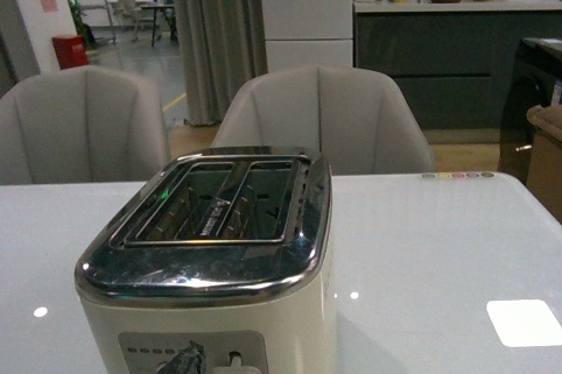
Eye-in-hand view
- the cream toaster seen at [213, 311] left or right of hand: left
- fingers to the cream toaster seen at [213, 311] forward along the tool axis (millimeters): 128
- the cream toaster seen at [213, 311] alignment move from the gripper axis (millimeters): 77 left and 90 down
